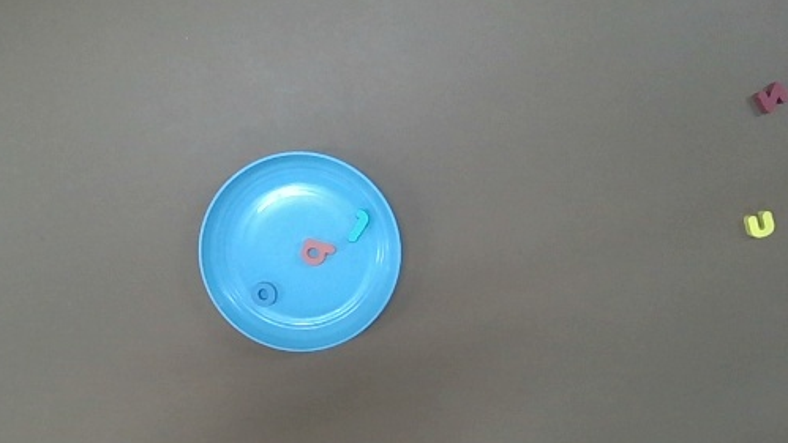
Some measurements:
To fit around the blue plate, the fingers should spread 20 centimeters.
